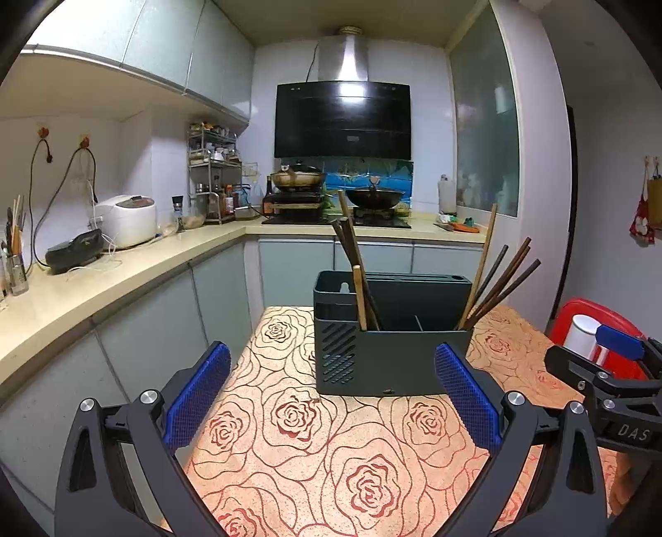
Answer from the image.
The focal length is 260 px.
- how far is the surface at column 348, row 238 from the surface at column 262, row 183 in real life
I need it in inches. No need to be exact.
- Roughly 61 in in a straight line.
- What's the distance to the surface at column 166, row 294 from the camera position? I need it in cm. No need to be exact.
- Roughly 63 cm.
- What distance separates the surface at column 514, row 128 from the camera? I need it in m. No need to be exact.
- Estimated at 0.71 m.
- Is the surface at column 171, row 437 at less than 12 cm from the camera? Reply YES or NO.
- YES
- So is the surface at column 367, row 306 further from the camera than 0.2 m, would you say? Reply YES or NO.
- YES
